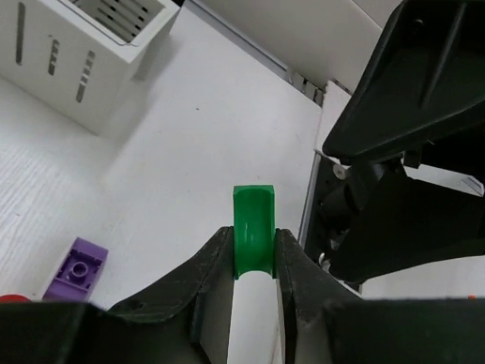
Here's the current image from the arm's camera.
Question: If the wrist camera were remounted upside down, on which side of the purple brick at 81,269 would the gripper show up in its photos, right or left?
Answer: left

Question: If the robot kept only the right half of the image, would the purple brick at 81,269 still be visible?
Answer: no

